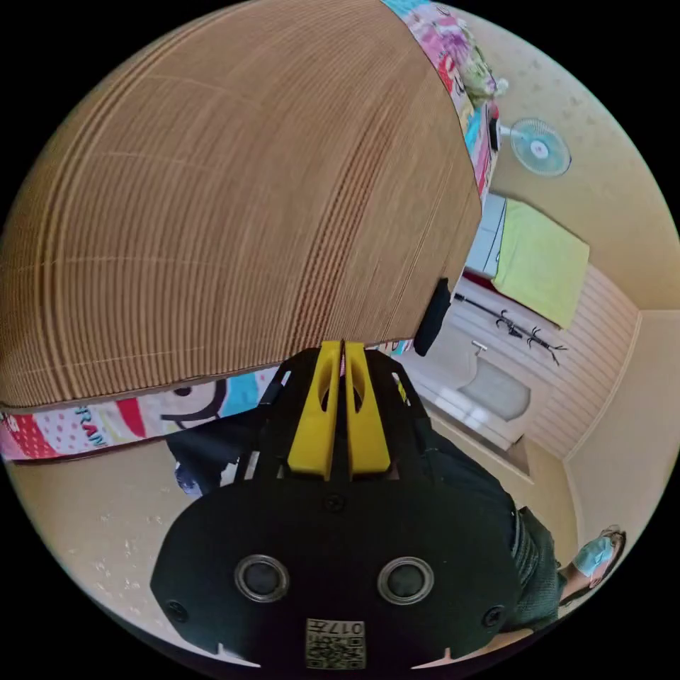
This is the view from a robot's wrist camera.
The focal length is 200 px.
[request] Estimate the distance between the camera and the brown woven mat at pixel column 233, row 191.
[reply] 0.147 m
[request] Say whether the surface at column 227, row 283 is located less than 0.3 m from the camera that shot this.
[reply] yep
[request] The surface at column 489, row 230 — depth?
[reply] 1.377 m
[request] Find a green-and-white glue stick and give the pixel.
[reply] I can't spot any green-and-white glue stick.
